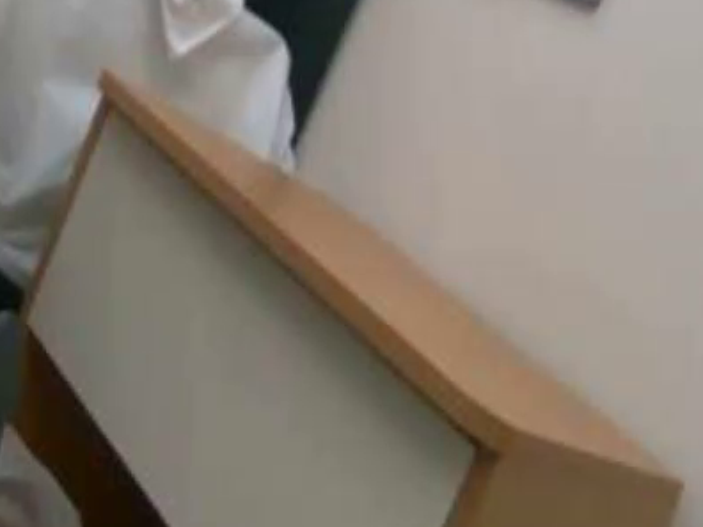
Determine whether the spot at pixel [414, 180] is positioned farther from the camera than the spot at pixel [368, 330].
[A] Yes
[B] No
Answer: A
What's the distance between the spot at pixel [368, 231] and the spot at pixel [608, 39]?
[A] 26.3 cm
[B] 37.9 cm
Answer: A
Distance of the spot at pixel [368, 231] from camera < 70 cm?
[A] No
[B] Yes
Answer: A
I want to know how far the spot at pixel [414, 180] is from the spot at pixel [146, 34].
[A] 29.3 cm
[B] 15.5 cm
Answer: A
Depth of the spot at pixel [89, 511] from the viewer?
[A] 79.1 cm
[B] 39.6 cm
[C] 56.0 cm
Answer: A
Please determine how far apart the spot at pixel [368, 330] and the spot at pixel [16, 133] are.
[A] 74.9 cm
[B] 37.6 cm
[C] 53.1 cm
Answer: B
Depth comparison between the spot at pixel [16, 133] and the spot at pixel [608, 39]: which is farther?
[A] the spot at pixel [16, 133]
[B] the spot at pixel [608, 39]
Answer: B
Less than 50 cm from the camera: is that where the spot at pixel [146, 34] is?
[A] No
[B] Yes
Answer: A
